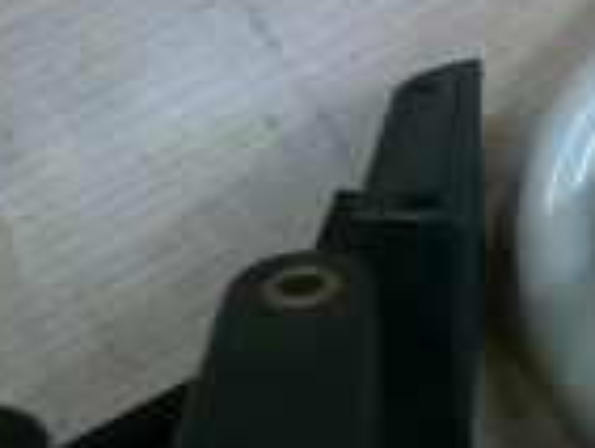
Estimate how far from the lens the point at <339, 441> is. 5.9 cm
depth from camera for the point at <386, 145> 8.2 cm
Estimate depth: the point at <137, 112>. 11.9 cm
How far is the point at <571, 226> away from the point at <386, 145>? 2.1 cm
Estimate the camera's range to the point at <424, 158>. 7.8 cm
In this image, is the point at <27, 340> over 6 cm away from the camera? yes
